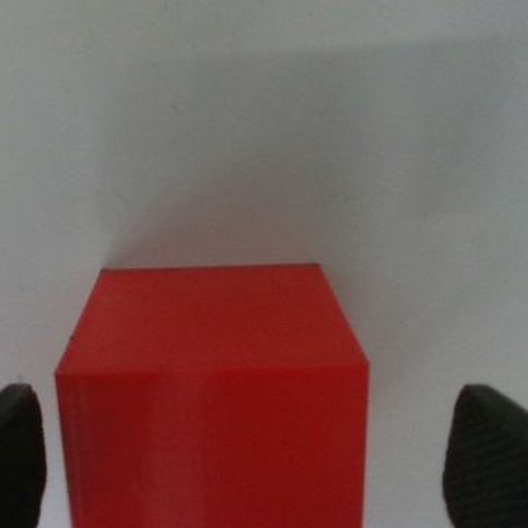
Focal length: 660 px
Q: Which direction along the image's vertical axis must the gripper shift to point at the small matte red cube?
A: Up.
